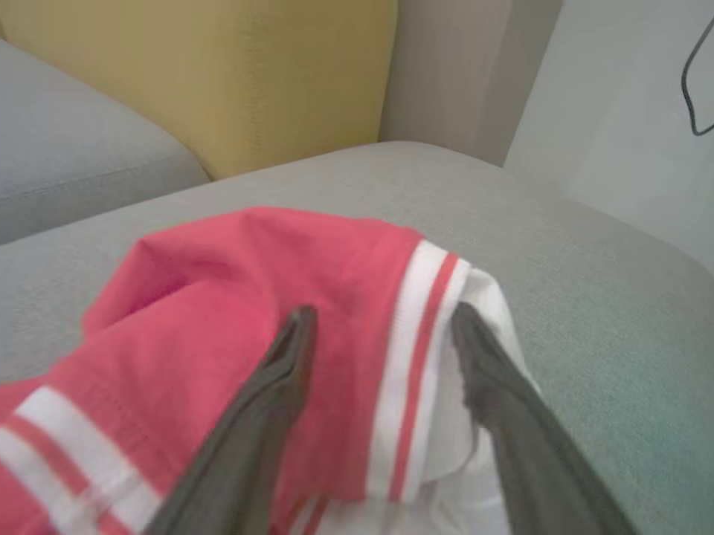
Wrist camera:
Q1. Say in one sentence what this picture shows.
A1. A red cloth with white stripes lies bunched up on a grey surface, with two dark gripper fingers in front of it.

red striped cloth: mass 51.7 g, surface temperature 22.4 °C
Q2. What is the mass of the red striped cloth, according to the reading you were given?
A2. 51.7 g

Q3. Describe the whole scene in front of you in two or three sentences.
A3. My two blurry, dark gripper fingers are at a crumpled red cloth with white stripes and a pale underside, resting on a grey surface with a rounded edge. Behind it are a light grey cushion-like shape and a yellow padded block. At the upper right is a pale background with a thin dark cable hanging in front of it.

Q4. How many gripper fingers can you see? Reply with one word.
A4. Two

Q5. What's the spatial distance between the point at (154, 173) and the point located at (613, 111)? I need it in metres.
A5. 0.711

